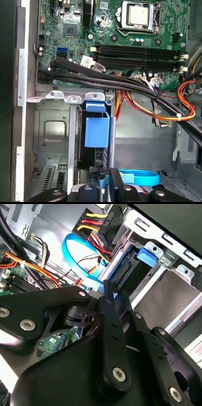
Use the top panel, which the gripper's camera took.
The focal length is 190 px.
Query: How far is the disk near [97, 132] to the surface at [32, 46]?
Result: Approx. 165 mm
Query: Tell me the distance from the camera to the disk near [97, 132].
Result: Approx. 161 mm
Query: Please estimate how far the surface at [27, 15] lies from the surface at [139, 12].
Result: Approx. 214 mm
Query: Based on this photo, what's the distance between the surface at [61, 47] and the surface at [97, 121]?
Result: Approx. 174 mm
Query: When you look at this picture and think about how far things are from the camera, which would you say is nearer, the surface at [147, 156] or the surface at [32, 46]?
Result: The surface at [32, 46]
Query: Report the depth value at the surface at [7, 73].
Result: Approx. 133 mm
Query: Give me the direct distance from the surface at [7, 73] to the surface at [147, 156].
Result: Approx. 280 mm
Query: Quick one: depth of the surface at [139, 12]?
Result: Approx. 302 mm
